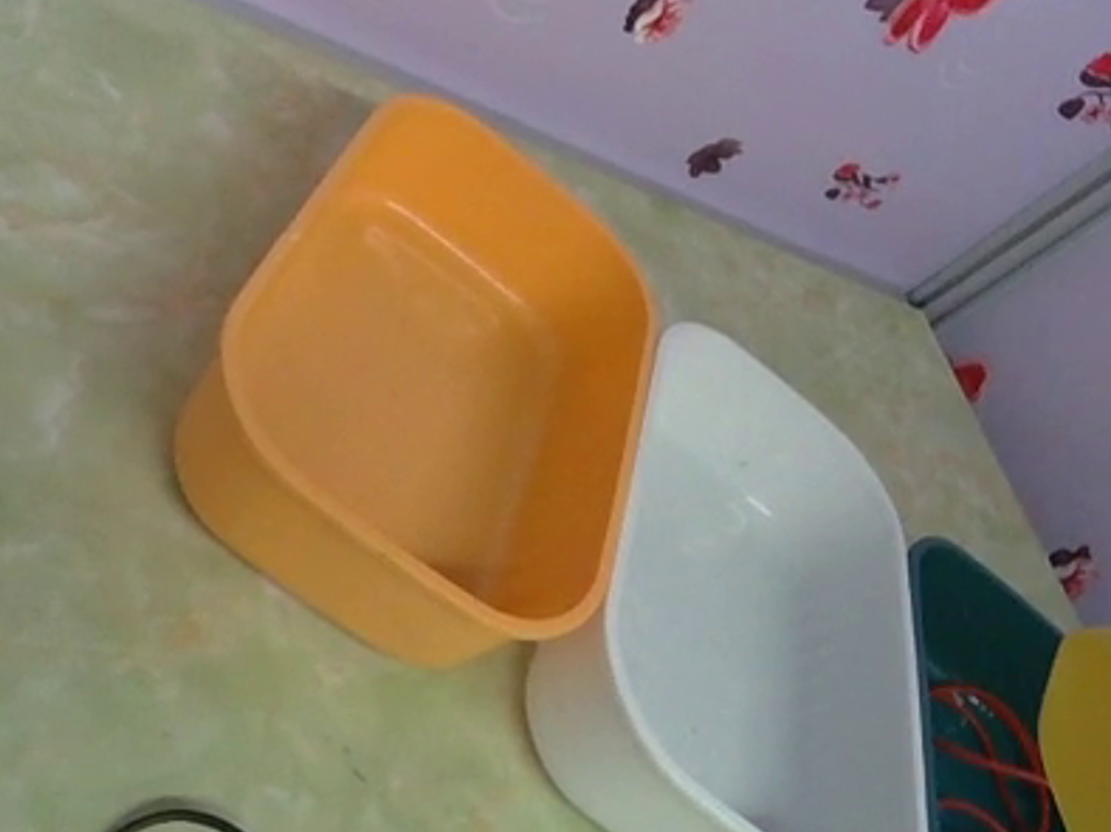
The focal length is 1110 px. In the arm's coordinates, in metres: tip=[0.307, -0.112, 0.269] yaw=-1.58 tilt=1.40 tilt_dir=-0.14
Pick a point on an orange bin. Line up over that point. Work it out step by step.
Orange bin: at (413, 416)
Where the gripper would land: below the image
Offset right in the image ≈ 0.135 m
Offset up in the image ≈ 0.262 m
Image right, in the arm's axes = (cos(yaw), sin(yaw)) = (cos(-1.58), sin(-1.58)) = (-0.009, -1.000)
Image up, in the arm's axes = (-sin(yaw), cos(yaw)) = (1.000, -0.009)
Move = offset right * image right + offset up * image up = 0.135 * (-0.009, -1.000) + 0.262 * (1.000, -0.009) = (0.261, -0.137) m
Goal = tip + move = (0.307, -0.112) + (0.261, -0.137) = (0.568, -0.249) m
Length of the move = sqrt(0.261^2 + (-0.137)^2) = 0.295 m
Lined up before moving (within 0.02 m)? 0.295 >= 0.02, so no
